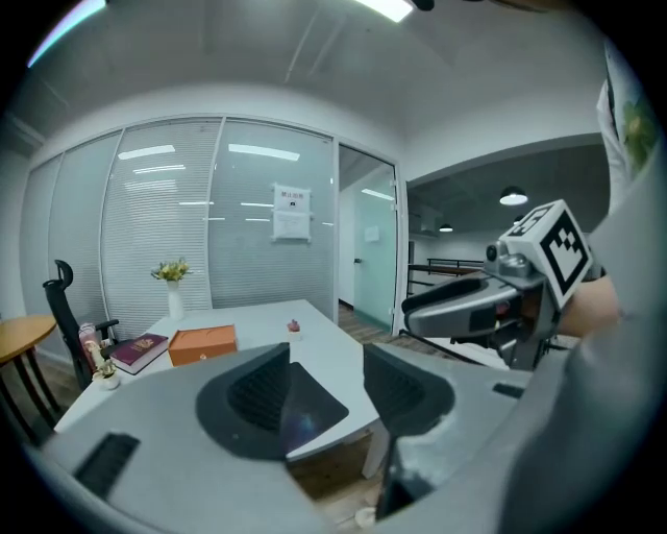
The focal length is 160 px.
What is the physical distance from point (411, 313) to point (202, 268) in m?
1.36

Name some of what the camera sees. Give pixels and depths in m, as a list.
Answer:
- mat (314, 402): 0.317 m

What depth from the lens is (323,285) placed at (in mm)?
1495

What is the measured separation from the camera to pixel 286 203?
126.4 centimetres

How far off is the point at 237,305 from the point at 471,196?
3.34 metres

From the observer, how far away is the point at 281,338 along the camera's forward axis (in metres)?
0.63

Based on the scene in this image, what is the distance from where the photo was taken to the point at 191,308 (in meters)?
0.96

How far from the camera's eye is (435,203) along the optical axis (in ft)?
8.19

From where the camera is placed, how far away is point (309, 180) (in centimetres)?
134.0

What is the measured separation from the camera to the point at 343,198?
2914 millimetres

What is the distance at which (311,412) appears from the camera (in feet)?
0.94

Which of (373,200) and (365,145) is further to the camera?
(373,200)

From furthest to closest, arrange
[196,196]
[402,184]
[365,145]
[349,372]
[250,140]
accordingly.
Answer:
1. [402,184]
2. [365,145]
3. [250,140]
4. [196,196]
5. [349,372]

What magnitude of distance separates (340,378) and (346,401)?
0.288 feet

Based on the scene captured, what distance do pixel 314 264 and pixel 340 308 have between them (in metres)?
1.96

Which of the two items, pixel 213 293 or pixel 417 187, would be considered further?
pixel 417 187

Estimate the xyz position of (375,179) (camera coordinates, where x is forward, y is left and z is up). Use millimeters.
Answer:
(2178, -683, 1338)

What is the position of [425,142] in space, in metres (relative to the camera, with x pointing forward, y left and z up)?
(1.560, -1.248, 1.649)
